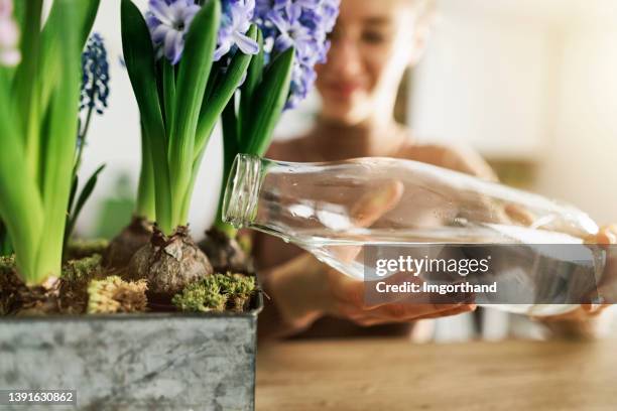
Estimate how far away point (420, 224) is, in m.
0.446
